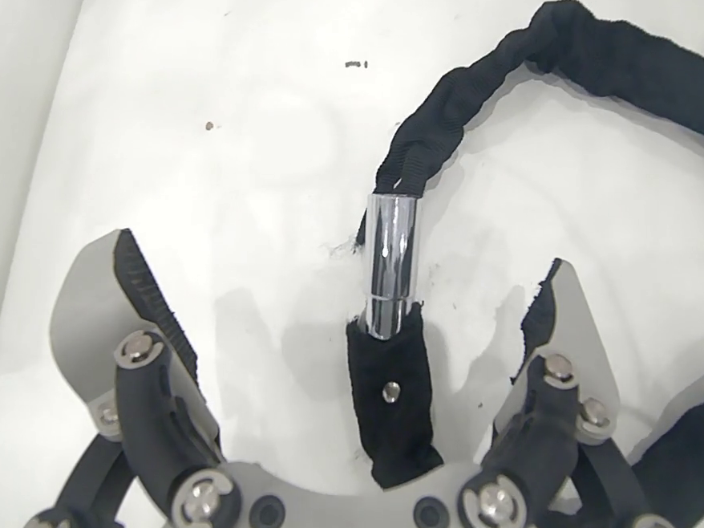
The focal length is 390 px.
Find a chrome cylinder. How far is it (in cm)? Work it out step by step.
Position in the image: (393, 216)
Edges: (388, 339), (393, 194)
Size in the image = sqrt((393 - 388)^2 + (339 - 194)^2) = 145 px
Real size ≈ 4.8 cm
Depth = focal length * real size / size in the image = 390 * 4.8 / 145 = 12.9 cm
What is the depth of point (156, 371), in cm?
8.0
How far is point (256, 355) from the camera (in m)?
0.162
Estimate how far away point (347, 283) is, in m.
0.164
